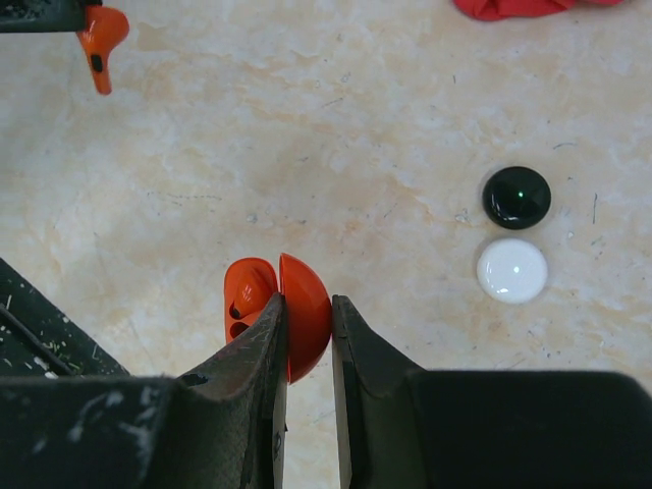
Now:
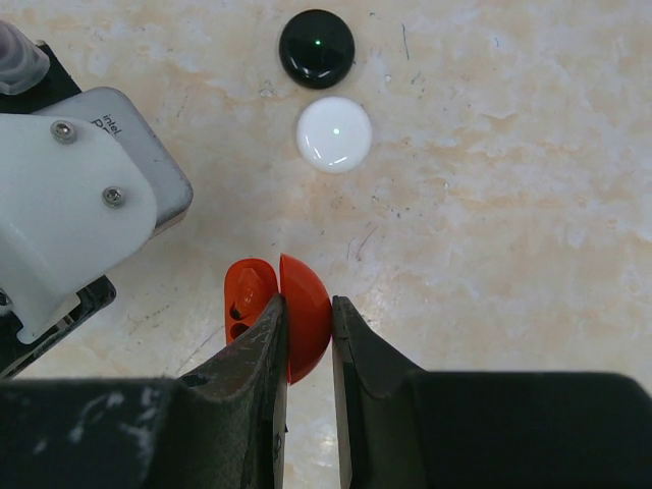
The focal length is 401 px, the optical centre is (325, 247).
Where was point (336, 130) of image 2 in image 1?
[516, 269]
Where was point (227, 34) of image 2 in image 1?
[443, 165]
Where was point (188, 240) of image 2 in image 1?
hidden
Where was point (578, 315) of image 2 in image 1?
out of view
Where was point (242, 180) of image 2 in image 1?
[420, 282]
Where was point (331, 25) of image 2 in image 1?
[535, 183]
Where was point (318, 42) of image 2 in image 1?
[521, 194]
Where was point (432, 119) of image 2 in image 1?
[603, 280]
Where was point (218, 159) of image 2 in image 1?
[405, 259]
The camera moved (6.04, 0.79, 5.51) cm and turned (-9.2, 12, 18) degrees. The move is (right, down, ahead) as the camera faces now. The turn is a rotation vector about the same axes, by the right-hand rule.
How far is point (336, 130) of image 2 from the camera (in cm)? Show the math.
Same point in image 1: (516, 269)
Lens distortion: small
Without the rotation = (516, 269) rotated by (9.2, -12, -18) degrees = (412, 162)
Parallax in x = 412 - 336 = 76 px
Pixels from centre = 412 - 325 = 87 px
Depth = (focal length * move right - pixels from centre * move ahead) / parallax = (401 * 6.04 - 87 * 5.51) / 76 = (2422.04 - 479.37) / 76 = 1942.67 / 76 = 25.6 cm
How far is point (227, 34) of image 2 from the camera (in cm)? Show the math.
Same point in image 1: (443, 165)
Lens distortion: small
Without the rotation = (443, 165) rotated by (9.2, -12, -18) degrees = (319, 79)
Parallax in x = 319 - 227 = 92 px
Pixels from centre = 319 - 325 = -6 px
Depth = (focal length * move right - pixels from centre * move ahead) / parallax = (401 * 6.04 - (-6) * 5.51) / 92 = (2422.04 - (-33.06)) / 92 = 2455.1 / 92 = 26.7 cm
